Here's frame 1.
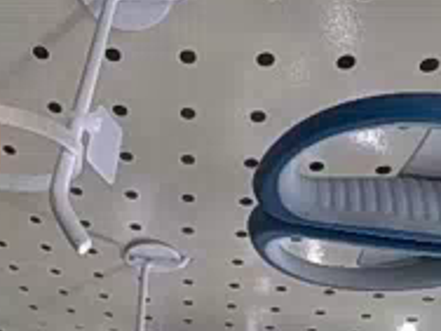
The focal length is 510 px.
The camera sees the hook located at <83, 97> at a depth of 13.3cm.
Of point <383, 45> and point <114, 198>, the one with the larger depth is point <114, 198>.
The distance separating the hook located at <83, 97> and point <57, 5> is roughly 6.3cm.
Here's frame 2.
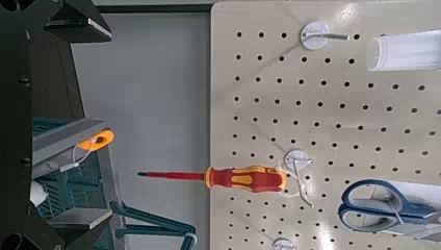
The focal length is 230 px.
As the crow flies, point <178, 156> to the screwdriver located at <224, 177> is 15.2cm.
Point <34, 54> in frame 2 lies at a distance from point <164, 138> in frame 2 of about 23.4cm.
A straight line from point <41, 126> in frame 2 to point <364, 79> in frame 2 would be 40.9cm long.
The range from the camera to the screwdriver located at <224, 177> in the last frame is 29.9cm.
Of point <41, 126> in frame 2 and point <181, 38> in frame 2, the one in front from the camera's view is point <41, 126> in frame 2.
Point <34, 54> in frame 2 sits 34.0cm from the camera.
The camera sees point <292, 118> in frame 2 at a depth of 32.2cm.
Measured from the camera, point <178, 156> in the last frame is 42.5cm away.
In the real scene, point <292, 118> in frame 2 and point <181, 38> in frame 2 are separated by 20.8cm, point to point.
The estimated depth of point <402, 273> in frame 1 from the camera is 14.5cm.
